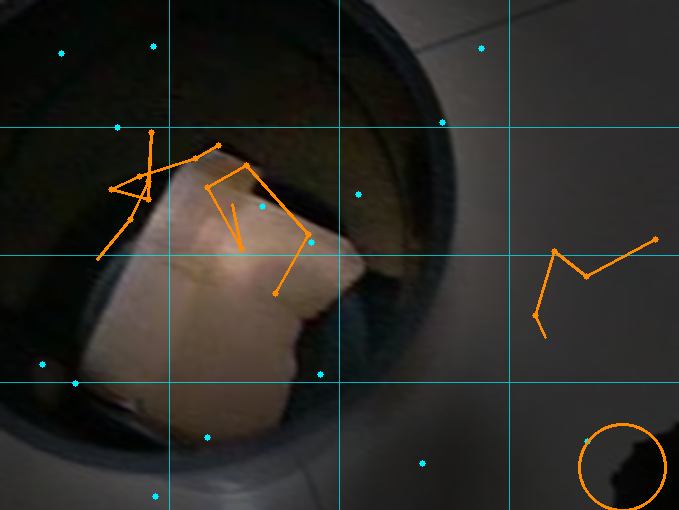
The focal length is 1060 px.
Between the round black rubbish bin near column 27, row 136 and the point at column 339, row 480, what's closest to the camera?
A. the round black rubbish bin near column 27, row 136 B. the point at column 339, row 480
A.
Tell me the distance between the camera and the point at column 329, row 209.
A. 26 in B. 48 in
A.
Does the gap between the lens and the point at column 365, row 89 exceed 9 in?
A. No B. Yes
B.
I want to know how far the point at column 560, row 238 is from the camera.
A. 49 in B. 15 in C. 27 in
C.
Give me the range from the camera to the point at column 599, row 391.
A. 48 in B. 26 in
B.
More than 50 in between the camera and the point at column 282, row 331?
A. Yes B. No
B.
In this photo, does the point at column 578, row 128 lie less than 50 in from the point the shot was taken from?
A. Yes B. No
A.
